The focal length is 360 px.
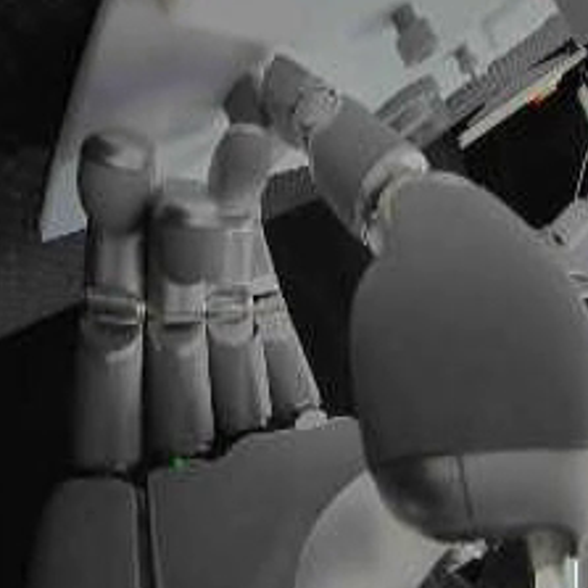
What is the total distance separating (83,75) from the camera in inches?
2.81

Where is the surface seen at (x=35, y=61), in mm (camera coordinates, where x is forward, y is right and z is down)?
(64, -63, -40)

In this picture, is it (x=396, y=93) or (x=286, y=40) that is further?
(x=396, y=93)

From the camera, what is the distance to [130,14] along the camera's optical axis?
0.062 metres

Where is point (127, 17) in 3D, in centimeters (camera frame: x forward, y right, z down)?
(6.2, -3.7, -4.6)

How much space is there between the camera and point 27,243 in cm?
13.2

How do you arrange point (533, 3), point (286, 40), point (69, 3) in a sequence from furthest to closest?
point (533, 3)
point (286, 40)
point (69, 3)

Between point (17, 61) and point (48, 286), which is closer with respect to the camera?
point (17, 61)

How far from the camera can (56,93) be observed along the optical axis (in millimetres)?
76

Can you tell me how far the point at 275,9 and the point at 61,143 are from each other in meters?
0.070

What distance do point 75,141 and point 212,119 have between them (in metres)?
0.052

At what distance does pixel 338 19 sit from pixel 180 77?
0.155 feet

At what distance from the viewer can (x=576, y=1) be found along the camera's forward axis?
0.271 ft

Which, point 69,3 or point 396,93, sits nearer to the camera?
point 69,3

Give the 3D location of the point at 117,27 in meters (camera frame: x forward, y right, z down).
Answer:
(0.063, -0.040, -0.045)

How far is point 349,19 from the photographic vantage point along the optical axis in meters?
0.086

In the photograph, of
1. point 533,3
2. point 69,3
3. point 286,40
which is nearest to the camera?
point 69,3

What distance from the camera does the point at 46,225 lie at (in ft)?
0.402

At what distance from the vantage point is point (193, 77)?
0.095 metres

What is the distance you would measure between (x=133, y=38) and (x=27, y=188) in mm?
67

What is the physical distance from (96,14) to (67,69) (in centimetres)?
1.6

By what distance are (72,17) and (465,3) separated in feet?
0.475

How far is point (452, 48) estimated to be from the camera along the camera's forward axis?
0.645 ft
